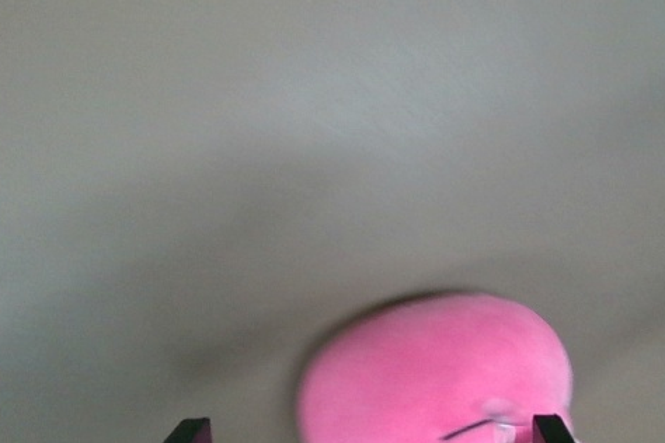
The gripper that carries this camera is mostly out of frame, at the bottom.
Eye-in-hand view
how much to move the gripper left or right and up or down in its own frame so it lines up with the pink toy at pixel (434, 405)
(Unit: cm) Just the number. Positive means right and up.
(2.6, -5.5)
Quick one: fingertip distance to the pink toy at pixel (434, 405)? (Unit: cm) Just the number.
14.4
